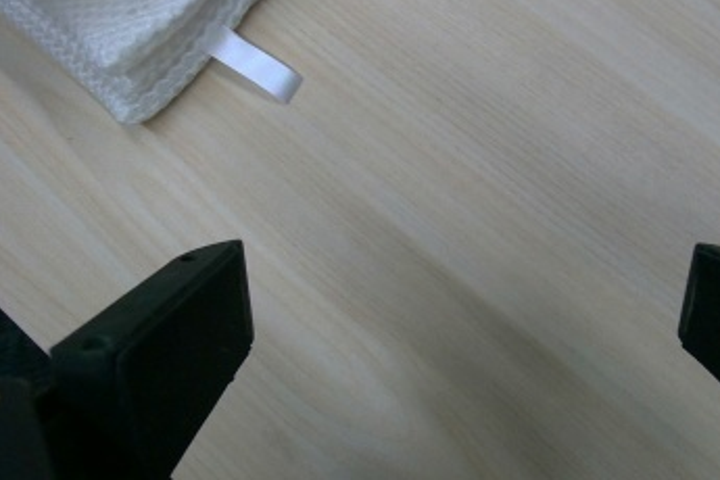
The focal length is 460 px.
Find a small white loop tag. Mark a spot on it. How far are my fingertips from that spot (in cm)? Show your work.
Where the fingertips would meet: at (460, 255), depth ≈ 11.2 cm
Small white loop tag: at (257, 67), depth ≈ 14.9 cm
Ahead = object depth - fingertip depth = 14.9 - 11.2 = 3.7 cm
Right of the fingertips ≈ -6.4 cm
Down from the fingertips ≈ -6.0 cm
Straight-line distance = √(ahead² + right² + down²) = √(3.7² + (-6.4)² + (-6.0)²) = 9.5 cm
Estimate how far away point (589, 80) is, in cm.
14.3
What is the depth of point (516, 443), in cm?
13.6
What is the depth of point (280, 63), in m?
0.149
